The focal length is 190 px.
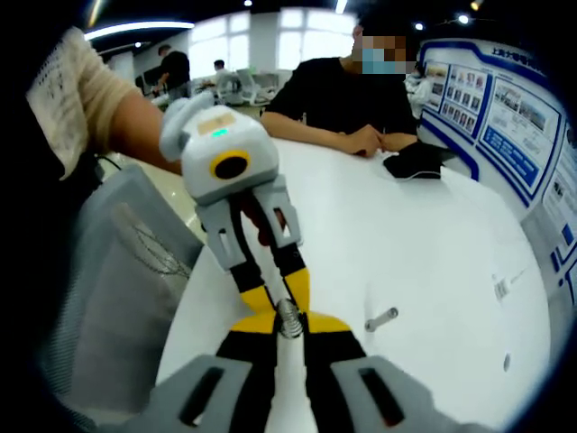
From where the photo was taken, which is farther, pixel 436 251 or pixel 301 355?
pixel 436 251

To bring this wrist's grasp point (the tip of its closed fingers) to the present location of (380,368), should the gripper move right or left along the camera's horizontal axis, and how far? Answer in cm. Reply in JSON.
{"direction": "right", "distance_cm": 2.6}

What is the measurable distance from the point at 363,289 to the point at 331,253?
0.069m

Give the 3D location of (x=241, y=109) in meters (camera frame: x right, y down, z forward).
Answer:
(-1.062, -2.372, 3.357)

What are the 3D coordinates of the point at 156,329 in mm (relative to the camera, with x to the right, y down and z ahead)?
(-213, 167, 205)

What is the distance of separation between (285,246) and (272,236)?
1.3 cm

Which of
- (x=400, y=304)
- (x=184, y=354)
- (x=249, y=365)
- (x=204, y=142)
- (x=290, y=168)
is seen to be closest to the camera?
(x=249, y=365)

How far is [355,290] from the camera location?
22.9 centimetres

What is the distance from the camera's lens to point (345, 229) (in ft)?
0.984

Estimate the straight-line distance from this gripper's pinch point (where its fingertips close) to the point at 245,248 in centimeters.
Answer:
6.7

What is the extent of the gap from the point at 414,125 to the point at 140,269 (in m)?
0.823

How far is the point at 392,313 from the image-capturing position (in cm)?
15.1

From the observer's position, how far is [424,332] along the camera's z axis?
0.179m

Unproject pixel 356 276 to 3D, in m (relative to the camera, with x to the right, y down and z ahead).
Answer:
(0.089, 0.073, 0.243)

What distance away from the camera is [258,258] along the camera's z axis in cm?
25.6

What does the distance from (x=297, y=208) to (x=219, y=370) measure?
0.293 m

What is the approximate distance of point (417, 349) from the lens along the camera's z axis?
0.537 ft

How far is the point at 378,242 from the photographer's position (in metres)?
0.285

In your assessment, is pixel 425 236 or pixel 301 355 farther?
pixel 425 236

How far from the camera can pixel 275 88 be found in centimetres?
223.7

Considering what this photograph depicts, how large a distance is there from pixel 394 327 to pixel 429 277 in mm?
112

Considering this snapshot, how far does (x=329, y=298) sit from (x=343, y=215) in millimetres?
155

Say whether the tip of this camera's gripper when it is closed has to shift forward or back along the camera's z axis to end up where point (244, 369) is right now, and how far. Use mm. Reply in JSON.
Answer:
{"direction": "back", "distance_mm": 77}

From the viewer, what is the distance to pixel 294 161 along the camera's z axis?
442 millimetres

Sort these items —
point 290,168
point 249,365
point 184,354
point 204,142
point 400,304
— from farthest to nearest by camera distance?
point 290,168 > point 400,304 > point 184,354 > point 204,142 > point 249,365

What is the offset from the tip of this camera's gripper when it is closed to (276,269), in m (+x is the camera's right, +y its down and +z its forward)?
(-0.025, -0.001, 0.121)

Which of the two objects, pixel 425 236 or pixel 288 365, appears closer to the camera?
pixel 288 365
